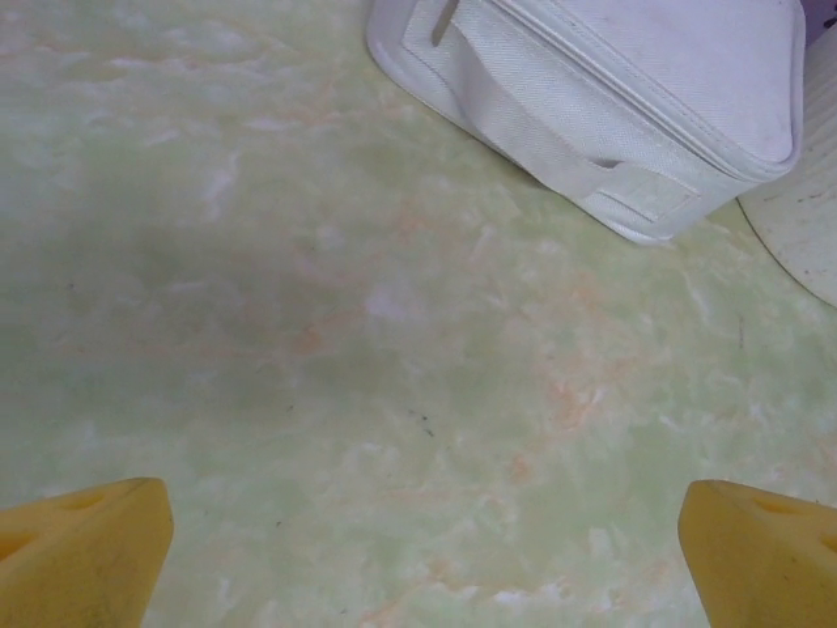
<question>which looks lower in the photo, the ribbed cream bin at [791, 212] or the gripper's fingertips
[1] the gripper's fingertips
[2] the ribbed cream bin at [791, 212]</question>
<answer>1</answer>
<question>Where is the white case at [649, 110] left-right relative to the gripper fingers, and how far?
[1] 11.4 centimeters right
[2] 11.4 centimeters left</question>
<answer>1</answer>
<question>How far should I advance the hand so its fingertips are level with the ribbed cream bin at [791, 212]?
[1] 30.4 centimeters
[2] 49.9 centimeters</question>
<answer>1</answer>
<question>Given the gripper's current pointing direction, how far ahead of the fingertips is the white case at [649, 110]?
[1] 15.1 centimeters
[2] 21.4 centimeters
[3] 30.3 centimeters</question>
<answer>2</answer>
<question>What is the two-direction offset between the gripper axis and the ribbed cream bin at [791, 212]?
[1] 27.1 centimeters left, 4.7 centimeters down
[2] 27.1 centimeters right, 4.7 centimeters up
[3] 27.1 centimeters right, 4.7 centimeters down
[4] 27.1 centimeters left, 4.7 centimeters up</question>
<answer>3</answer>
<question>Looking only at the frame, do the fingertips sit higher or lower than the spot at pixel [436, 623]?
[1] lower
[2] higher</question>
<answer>2</answer>
